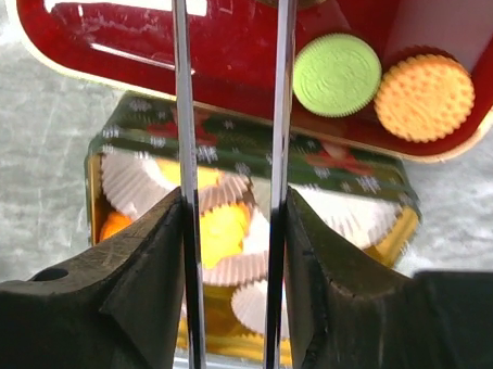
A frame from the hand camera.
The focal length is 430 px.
<question>Quick check: fingertips to the green round at 337,71, along the approach axis, how far?</question>
<answer>8.5 centimetres</answer>
<question>Relative to my fingertips, how far to the side is the green round at 337,71?</question>
<answer>right by 4.8 centimetres</answer>
